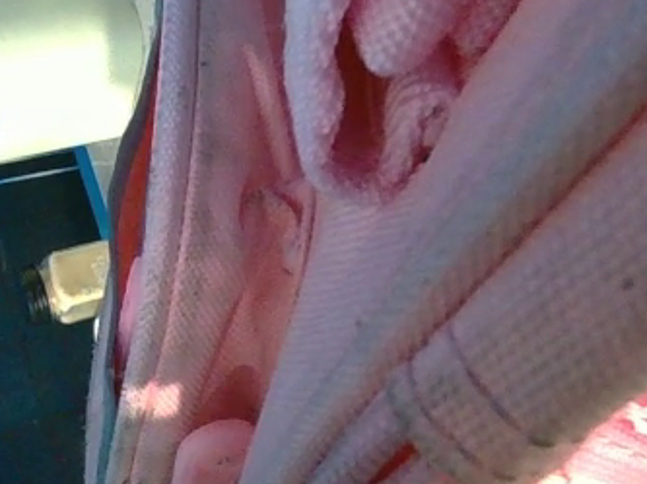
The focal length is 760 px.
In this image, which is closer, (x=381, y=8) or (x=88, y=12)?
(x=381, y=8)

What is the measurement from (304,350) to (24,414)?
2.130 feet

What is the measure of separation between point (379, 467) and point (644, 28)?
39 millimetres

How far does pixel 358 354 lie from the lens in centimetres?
6.8

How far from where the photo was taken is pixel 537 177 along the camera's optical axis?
0.189ft

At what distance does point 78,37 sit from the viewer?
489 millimetres

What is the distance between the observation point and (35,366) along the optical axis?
0.670m

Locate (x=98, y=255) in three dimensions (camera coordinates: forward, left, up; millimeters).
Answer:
(526, 158, -10)

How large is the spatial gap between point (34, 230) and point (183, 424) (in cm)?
64.3

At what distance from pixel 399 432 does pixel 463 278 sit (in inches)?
0.54

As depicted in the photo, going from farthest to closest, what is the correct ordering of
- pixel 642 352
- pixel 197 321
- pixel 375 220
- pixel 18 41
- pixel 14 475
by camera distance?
pixel 14 475
pixel 18 41
pixel 197 321
pixel 375 220
pixel 642 352

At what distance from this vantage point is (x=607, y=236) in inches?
2.12

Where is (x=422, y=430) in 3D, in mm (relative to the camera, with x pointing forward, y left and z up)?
(61, -8, -15)

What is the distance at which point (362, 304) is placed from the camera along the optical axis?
0.071 metres

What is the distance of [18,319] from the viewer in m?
0.675

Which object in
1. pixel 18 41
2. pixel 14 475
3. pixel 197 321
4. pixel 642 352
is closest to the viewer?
pixel 642 352

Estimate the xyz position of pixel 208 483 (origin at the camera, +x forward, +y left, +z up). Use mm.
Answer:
(116, 18, -38)

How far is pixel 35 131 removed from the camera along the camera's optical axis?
51.5cm

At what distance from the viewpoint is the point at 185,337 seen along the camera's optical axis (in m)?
0.110

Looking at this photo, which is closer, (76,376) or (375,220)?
(375,220)

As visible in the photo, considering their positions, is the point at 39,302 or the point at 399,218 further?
the point at 39,302

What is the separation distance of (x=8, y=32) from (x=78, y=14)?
4.7cm
